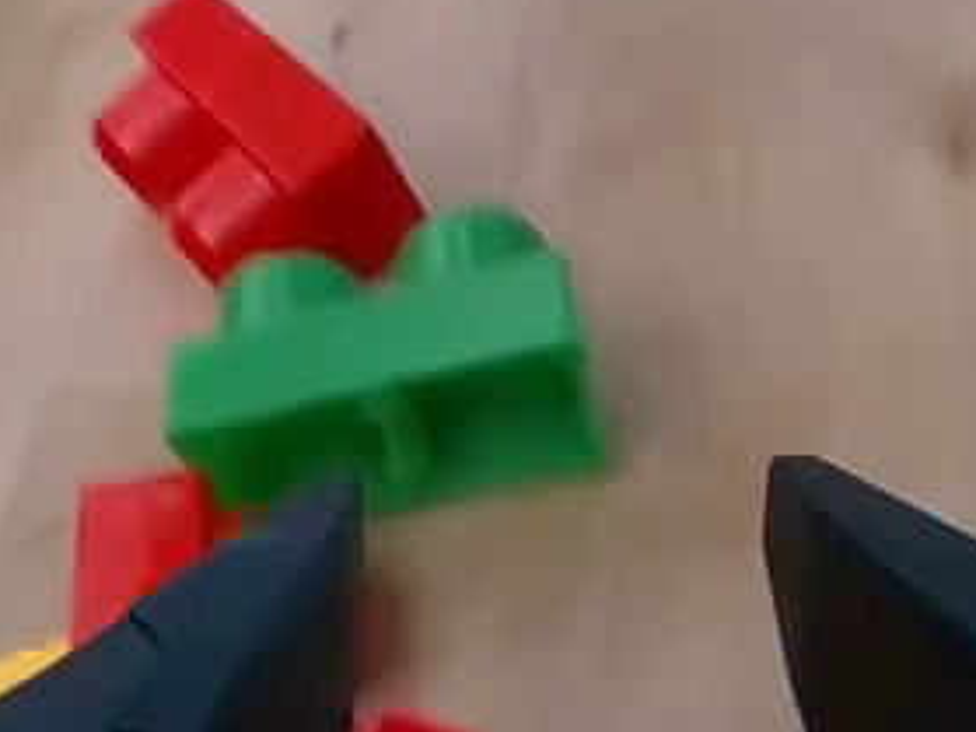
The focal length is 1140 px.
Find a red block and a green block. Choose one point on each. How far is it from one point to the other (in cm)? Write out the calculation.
Red block: pixel (239, 148), depth ≈ 20.1 cm
Green block: pixel (411, 380), depth ≈ 16.4 cm
Offset across the image ≈ 5.1 cm
Depth offset = 20.1 - 16.4 = 3.7 cm
Straight-line distance = sqrt(offset across the image^2 + depth offset^2) = sqrt(5.1^2 + 3.7^2) = 6.3 cm
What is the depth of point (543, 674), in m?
0.167
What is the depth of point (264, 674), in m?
0.071
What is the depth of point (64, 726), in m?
0.061
